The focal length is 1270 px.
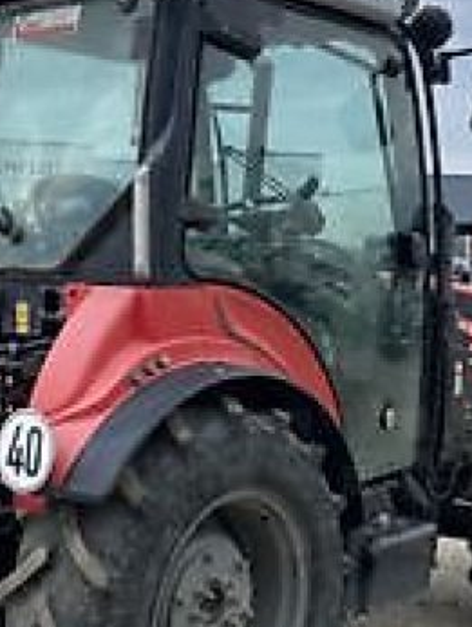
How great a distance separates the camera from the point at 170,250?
3.46 meters

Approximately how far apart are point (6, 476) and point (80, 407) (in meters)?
0.25

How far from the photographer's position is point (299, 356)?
12.9ft

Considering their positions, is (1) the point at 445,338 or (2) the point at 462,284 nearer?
(1) the point at 445,338

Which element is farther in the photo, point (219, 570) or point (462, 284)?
point (462, 284)

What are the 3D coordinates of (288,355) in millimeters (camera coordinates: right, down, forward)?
(157, 126, 3864)

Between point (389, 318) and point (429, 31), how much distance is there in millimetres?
992

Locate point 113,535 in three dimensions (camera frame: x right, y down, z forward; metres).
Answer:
(-0.30, 0.54, 3.07)

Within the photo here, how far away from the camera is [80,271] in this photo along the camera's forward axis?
360cm

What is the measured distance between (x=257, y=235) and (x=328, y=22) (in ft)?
2.54

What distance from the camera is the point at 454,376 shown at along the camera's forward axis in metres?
4.91

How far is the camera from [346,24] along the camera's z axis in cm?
419

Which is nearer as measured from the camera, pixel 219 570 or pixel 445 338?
pixel 219 570

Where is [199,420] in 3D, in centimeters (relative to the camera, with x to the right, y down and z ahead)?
(-9, 28, 331)

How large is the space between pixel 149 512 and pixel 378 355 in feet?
5.00

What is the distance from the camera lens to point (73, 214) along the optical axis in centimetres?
368

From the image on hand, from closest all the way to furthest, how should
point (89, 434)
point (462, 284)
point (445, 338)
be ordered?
point (89, 434) < point (445, 338) < point (462, 284)

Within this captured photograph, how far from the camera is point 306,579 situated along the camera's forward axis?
3.63m

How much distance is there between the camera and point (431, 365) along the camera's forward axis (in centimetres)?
473

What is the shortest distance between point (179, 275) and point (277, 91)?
775mm

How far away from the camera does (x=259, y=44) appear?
12.4 feet

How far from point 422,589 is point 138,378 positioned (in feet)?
5.59

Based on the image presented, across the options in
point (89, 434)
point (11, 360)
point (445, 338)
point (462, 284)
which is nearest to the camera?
point (89, 434)
